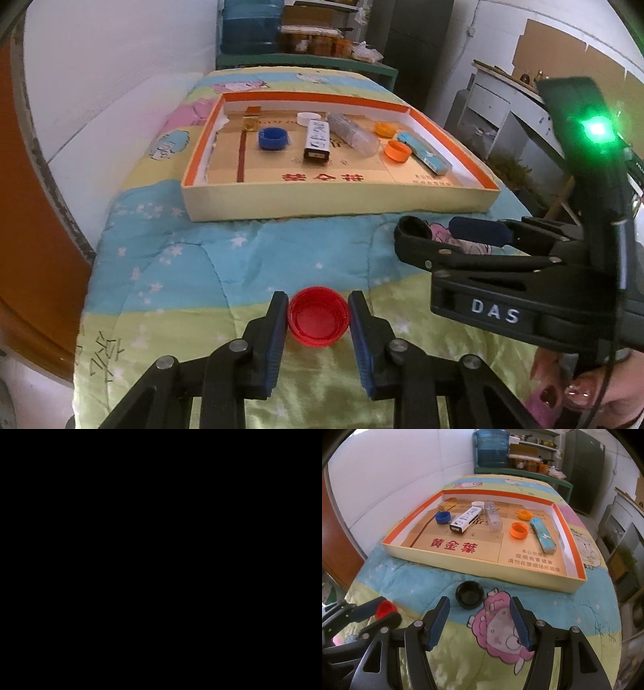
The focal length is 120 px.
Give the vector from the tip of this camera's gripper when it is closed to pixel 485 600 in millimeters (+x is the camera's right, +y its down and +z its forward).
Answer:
(4, 1, 3)

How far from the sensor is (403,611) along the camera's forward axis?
0.402 feet

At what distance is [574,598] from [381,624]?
224 millimetres

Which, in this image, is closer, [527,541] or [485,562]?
[485,562]

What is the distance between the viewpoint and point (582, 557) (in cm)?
16.9

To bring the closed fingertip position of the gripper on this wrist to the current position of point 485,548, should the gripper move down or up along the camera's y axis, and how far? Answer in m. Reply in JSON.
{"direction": "up", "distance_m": 0.062}

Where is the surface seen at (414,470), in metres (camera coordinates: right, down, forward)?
(-0.205, -0.298, 0.254)

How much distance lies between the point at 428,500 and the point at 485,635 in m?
0.29

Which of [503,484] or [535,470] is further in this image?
[535,470]

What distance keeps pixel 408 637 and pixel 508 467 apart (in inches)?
43.90

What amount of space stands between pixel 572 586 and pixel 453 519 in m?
0.23

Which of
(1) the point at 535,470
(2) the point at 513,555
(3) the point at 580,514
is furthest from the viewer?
(3) the point at 580,514

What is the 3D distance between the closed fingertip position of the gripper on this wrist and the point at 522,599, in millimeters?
46

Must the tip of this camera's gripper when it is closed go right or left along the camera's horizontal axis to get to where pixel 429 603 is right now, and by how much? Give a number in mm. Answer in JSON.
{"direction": "left", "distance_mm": 61}

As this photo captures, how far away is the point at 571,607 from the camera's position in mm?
118

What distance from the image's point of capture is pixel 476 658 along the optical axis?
9.5 cm

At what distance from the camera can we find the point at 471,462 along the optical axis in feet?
2.18

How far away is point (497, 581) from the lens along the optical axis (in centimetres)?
14.4

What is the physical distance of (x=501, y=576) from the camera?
0.14m

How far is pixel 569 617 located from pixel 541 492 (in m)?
0.46

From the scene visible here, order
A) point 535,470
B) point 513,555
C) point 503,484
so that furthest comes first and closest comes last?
1. point 535,470
2. point 503,484
3. point 513,555

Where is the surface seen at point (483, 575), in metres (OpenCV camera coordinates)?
(0.004, 0.011, 0.145)

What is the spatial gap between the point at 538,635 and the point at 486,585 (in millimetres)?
86

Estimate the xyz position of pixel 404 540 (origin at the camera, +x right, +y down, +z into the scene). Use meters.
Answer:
(-0.144, -0.049, 0.201)

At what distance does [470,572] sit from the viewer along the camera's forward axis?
14.8cm

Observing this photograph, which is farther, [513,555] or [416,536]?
[416,536]

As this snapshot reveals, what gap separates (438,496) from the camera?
282 millimetres
